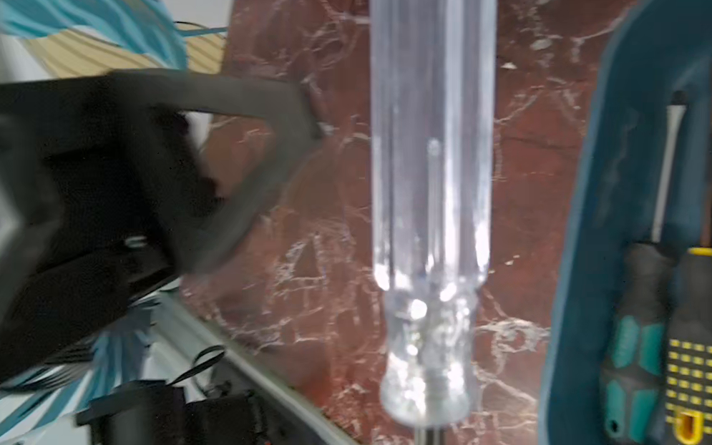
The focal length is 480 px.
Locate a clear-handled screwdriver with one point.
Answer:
(434, 112)

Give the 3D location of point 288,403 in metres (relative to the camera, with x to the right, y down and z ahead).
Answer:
(-0.060, 0.161, 0.483)

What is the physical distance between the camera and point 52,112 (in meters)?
0.152

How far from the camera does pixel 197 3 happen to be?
0.718m

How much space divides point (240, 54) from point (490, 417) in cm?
51.8

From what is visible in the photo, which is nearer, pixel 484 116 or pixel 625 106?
pixel 484 116

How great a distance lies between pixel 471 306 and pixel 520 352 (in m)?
0.260

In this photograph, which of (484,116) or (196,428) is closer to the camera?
(484,116)

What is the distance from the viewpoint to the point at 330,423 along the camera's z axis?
0.442 meters

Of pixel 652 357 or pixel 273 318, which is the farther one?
pixel 273 318

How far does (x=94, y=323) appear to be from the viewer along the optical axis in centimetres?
15.1

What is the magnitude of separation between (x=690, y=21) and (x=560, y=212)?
0.399ft

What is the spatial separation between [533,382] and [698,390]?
106 millimetres

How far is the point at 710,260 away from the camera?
21.0 cm

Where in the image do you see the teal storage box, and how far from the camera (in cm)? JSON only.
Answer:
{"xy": [617, 128], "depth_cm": 22.1}

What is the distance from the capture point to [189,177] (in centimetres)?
16.4

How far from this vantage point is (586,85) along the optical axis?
11.19 inches

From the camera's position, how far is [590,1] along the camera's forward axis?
0.941 feet

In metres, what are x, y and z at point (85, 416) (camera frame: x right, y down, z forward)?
(-0.204, 0.141, 0.418)
